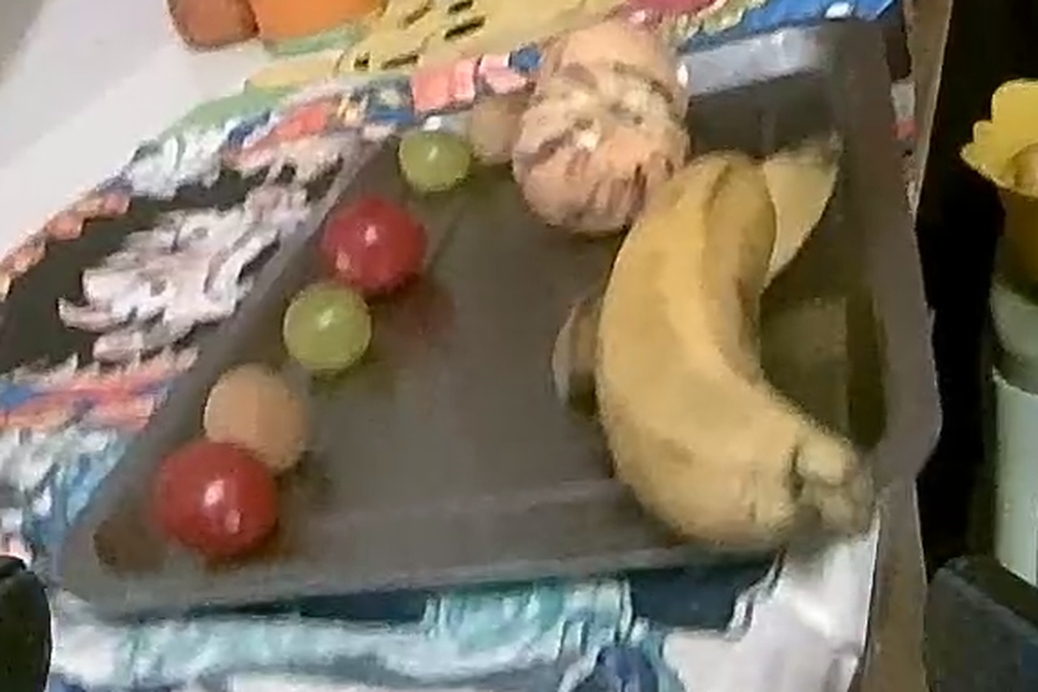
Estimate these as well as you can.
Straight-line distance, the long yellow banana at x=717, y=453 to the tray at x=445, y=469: 115mm.
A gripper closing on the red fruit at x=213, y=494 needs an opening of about 31mm.
